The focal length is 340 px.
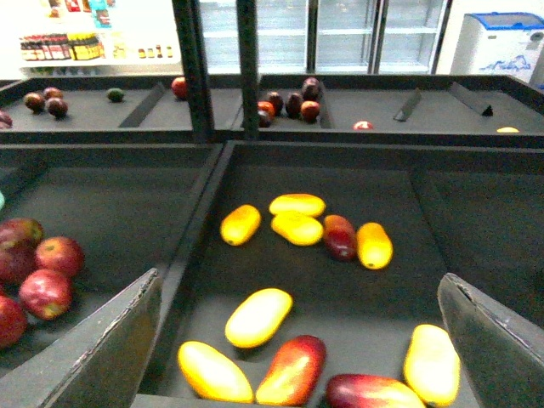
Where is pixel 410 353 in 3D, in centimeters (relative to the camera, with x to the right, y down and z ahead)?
(20.0, 20.9, 48.4)

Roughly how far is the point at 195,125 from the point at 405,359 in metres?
0.757

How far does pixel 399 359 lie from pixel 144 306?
1.693 feet

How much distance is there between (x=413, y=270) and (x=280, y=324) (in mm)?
295

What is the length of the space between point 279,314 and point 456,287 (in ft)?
1.578

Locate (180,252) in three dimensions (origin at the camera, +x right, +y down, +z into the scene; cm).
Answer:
(-16.9, 8.1, 62.3)

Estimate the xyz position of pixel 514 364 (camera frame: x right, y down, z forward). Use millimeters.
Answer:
(53, 34, 73)

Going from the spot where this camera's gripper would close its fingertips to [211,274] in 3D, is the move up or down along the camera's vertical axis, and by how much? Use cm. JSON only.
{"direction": "down", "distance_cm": 10.7}

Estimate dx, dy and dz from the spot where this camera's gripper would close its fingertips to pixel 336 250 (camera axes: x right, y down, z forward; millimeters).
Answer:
(120, 62, 578)

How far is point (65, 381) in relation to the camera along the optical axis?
6.1cm

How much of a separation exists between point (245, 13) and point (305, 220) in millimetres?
514

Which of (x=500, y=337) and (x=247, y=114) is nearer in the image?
(x=500, y=337)

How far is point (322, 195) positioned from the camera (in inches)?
35.10

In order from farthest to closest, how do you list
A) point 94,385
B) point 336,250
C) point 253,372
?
point 336,250
point 253,372
point 94,385

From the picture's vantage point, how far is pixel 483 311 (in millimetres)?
81

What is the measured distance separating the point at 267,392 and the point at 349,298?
25.0cm

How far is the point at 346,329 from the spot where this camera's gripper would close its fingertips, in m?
0.505

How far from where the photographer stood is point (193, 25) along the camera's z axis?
803 millimetres

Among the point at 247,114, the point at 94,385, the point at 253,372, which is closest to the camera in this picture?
the point at 94,385

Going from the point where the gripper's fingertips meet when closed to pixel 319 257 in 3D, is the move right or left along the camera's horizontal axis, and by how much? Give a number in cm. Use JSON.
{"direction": "right", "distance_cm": 8.9}

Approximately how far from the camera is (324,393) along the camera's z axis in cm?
45.3

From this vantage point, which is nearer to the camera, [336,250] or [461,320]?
[461,320]

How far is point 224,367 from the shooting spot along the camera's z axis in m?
0.456

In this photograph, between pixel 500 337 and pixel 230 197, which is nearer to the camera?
pixel 500 337

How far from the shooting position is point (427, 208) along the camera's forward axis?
0.822 meters

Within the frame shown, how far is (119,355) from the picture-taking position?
7.7cm

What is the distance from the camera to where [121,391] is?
0.079 meters
